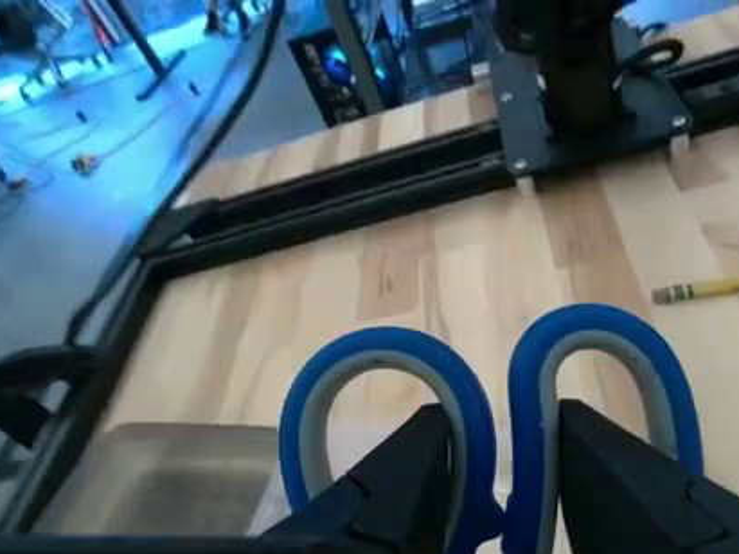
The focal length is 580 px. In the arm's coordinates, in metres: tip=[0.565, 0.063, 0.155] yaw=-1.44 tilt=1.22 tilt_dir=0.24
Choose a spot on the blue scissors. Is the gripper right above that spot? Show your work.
Blue scissors: pixel (486, 414)
Spot straight below the gripper: (507, 431)
Error right in the picture ≈ -0.001 m
Error up in the picture ≈ -0.005 m (measured parallel to the ground, though from here the point appears above the landing spot)
Picture right, in the arm's axes = (cos(yaw), sin(yaw)) = (cos(-1.44), sin(-1.44)) = (0.130, -0.991)
Picture up, in the arm's axes = (-sin(yaw), cos(yaw)) = (0.991, 0.130)
Move = error right · picture right + error up · picture up = -0.001 · (0.130, -0.991) + (-0.005) · (0.991, 0.130) = (-0.005, 0.000) m
Goal = tip + move = (0.565, 0.063) + (-0.005, 0.000) = (0.560, 0.063) m
Distance to move = √((-0.005)² + 0.000²) = 0.005 m
Lined up (within 0.02 m)? 0.005 < 0.02, so yes
